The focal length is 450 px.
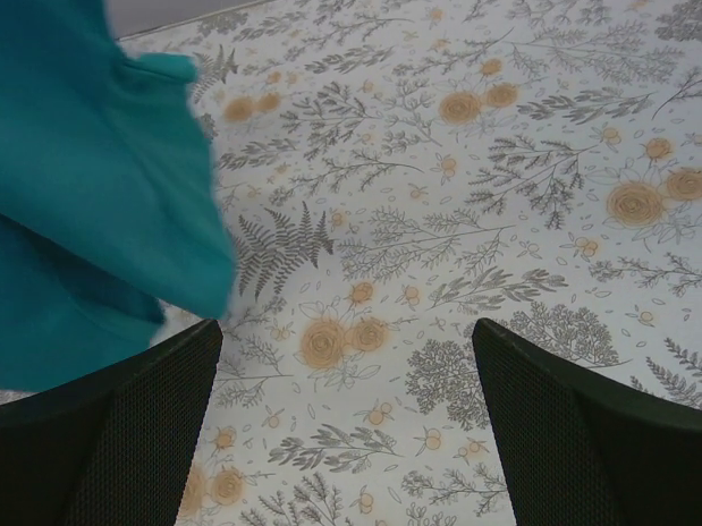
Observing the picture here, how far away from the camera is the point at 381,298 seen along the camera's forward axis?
1.270 feet

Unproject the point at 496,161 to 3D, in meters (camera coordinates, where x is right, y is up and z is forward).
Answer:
(0.132, 0.092, 0.405)

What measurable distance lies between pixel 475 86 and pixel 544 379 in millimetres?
410

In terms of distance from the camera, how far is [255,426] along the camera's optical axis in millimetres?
376

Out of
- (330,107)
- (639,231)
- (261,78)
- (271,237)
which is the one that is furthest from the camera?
(261,78)

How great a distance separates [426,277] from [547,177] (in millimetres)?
135

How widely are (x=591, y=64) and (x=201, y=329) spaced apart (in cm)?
44.1

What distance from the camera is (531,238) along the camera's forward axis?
368 millimetres

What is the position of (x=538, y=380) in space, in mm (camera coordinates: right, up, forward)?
(41, -26, 98)

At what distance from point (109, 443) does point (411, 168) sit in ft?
1.259

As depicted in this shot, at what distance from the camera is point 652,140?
14.55 inches

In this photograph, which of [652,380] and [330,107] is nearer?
[652,380]

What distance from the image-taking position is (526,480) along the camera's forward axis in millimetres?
104

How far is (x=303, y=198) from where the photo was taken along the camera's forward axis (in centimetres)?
45.4

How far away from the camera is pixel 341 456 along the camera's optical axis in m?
0.346

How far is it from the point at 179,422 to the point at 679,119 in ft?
1.440

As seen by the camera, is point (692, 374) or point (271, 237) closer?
point (692, 374)

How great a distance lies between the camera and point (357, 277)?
0.402m

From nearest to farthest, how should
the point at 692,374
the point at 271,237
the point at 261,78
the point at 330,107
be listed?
the point at 692,374
the point at 271,237
the point at 330,107
the point at 261,78

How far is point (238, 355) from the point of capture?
40.7cm

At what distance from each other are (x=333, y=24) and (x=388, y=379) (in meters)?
0.428

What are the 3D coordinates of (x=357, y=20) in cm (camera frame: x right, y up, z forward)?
(0.8, 28.8, 53.1)

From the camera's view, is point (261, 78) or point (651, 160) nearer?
point (651, 160)
